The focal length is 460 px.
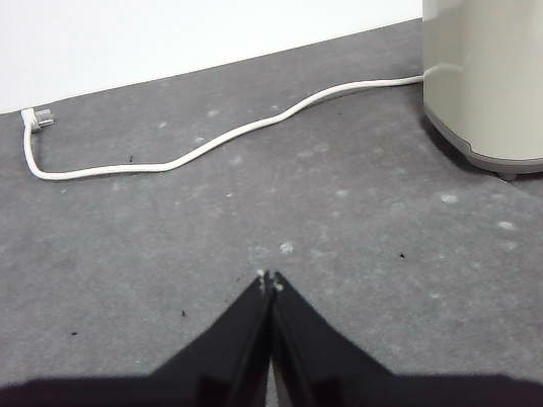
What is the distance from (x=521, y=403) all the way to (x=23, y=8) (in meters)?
0.779

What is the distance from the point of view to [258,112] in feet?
1.776

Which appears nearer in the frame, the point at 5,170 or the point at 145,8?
the point at 5,170

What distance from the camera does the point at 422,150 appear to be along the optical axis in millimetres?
402

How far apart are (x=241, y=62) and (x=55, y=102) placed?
1.007ft

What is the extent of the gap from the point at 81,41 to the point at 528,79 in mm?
626

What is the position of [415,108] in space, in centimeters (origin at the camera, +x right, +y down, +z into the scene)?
(14.8, -9.7, 47.2)

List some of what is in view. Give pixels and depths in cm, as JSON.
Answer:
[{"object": "toaster", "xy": [505, 53], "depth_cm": 28.6}]

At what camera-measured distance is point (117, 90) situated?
0.732m

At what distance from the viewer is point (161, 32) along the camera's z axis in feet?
2.309

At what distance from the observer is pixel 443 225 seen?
31.8cm

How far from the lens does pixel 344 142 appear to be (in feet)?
1.449

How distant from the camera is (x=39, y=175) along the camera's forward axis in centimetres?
49.6

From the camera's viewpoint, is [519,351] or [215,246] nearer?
[519,351]

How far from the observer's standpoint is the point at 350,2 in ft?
2.383

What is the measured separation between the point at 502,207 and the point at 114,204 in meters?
0.326

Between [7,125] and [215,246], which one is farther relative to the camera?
[7,125]

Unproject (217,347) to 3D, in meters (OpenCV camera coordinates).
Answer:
(-0.010, 0.028, 0.089)
